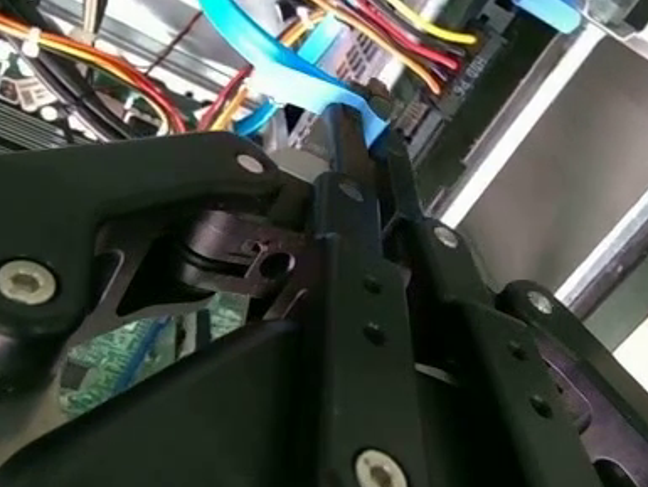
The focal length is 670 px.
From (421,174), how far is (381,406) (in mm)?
125

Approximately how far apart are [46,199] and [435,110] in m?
0.114

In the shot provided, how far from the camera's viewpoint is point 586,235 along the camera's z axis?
23.1 centimetres

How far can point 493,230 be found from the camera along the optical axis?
287 mm

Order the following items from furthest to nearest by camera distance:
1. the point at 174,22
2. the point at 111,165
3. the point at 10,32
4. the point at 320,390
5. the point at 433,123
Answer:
1. the point at 174,22
2. the point at 10,32
3. the point at 433,123
4. the point at 111,165
5. the point at 320,390

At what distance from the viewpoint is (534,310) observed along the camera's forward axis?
0.388ft

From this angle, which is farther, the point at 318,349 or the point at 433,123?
the point at 433,123

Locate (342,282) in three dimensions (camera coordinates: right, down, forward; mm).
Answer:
(2, 5, 91)

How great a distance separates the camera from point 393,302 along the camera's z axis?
93mm

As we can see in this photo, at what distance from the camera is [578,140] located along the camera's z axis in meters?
0.255

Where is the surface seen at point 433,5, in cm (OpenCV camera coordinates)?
(2.8, -6.2, 17.0)

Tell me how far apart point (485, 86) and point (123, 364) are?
0.302 metres

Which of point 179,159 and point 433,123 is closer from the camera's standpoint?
point 179,159

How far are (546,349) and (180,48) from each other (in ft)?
0.838

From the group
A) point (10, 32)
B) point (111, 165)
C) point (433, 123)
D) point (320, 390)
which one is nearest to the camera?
point (320, 390)

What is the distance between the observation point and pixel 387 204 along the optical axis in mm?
136

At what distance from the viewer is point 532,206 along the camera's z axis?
0.877 feet

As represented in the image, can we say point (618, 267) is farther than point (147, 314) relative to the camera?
Yes

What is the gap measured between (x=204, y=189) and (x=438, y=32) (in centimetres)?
9.0

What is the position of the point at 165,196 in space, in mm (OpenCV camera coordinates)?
(-23, -7, 95)

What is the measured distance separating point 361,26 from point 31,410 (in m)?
0.124

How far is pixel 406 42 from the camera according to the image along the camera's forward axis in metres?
0.165

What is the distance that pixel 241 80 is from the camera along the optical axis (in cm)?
25.7
